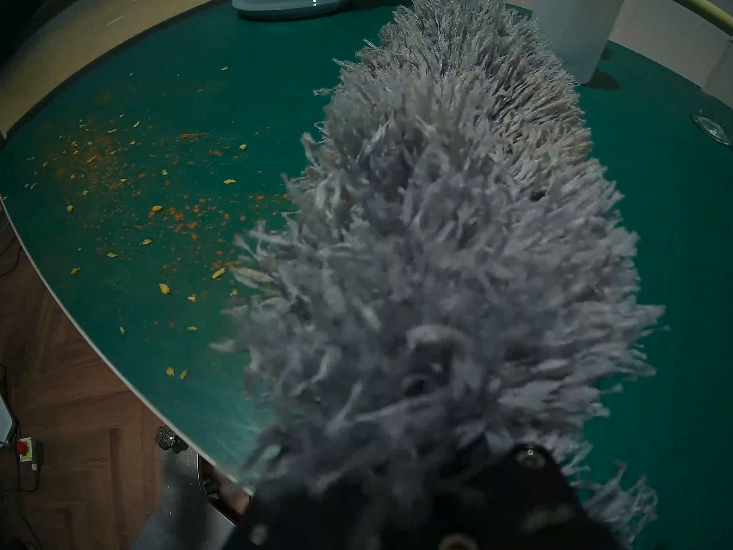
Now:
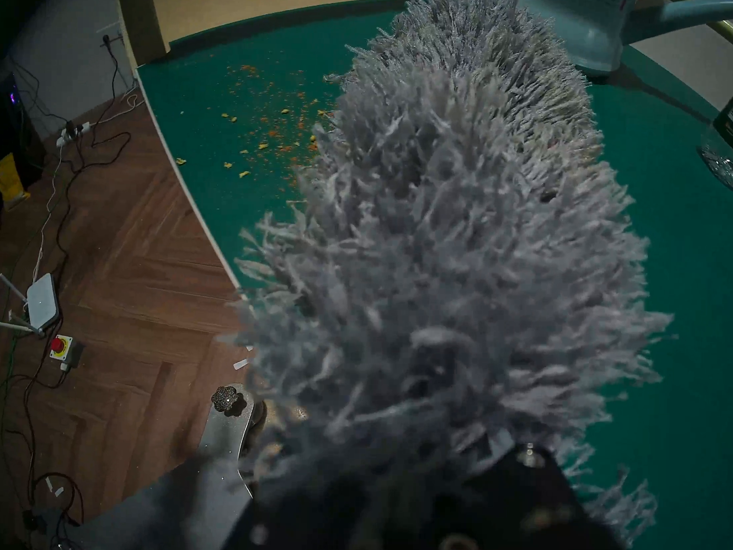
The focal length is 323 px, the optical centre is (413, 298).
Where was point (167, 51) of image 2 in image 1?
[2, 140]
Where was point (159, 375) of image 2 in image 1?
[111, 442]
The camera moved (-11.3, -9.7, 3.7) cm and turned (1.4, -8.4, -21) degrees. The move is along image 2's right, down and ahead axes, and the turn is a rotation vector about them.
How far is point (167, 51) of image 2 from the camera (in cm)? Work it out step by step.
In image 1: (2, 140)
Lens distortion: too large to triangulate
Depth by eye ≈ 21.0 cm
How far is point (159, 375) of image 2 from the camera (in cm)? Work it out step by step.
In image 1: (111, 442)
Lens distortion: too large to triangulate
Depth by eye ≈ 78.9 cm
